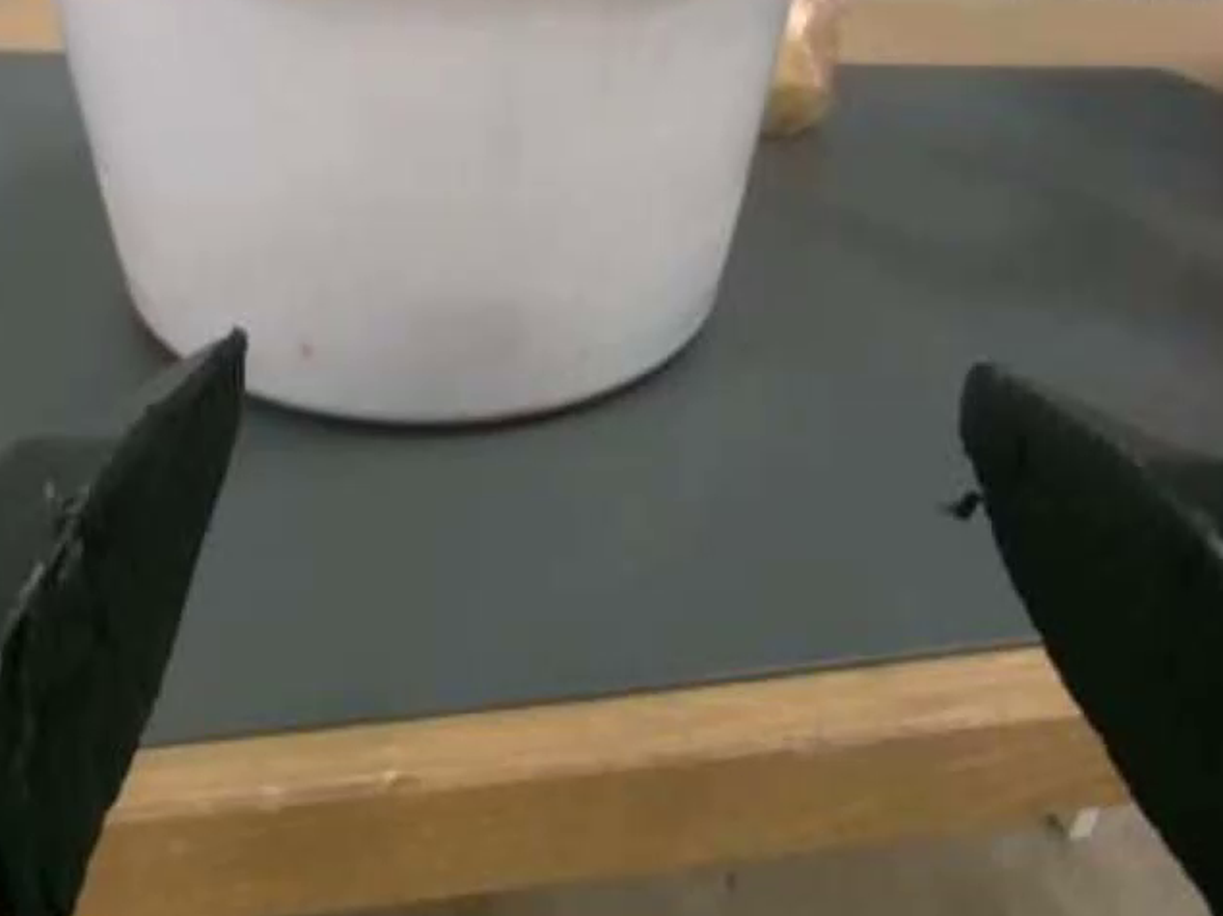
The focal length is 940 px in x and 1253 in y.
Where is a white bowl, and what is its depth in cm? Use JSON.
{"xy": [423, 97], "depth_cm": 20.3}
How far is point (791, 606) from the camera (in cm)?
20.3
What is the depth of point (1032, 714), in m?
0.183
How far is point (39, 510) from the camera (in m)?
0.090
